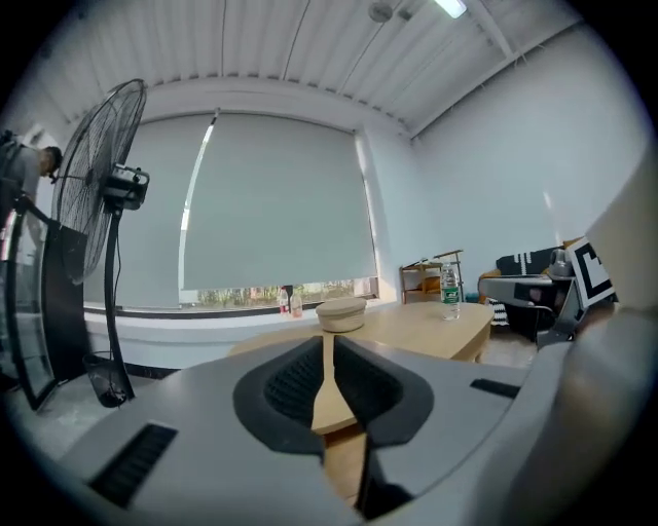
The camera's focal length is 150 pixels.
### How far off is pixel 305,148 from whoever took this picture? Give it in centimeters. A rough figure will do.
162

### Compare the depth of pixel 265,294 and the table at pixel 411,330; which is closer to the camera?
table at pixel 411,330

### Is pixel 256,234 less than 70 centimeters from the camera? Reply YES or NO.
NO.

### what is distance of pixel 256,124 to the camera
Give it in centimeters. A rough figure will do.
143

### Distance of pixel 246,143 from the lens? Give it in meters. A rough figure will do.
1.35

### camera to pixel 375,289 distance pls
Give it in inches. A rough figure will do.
68

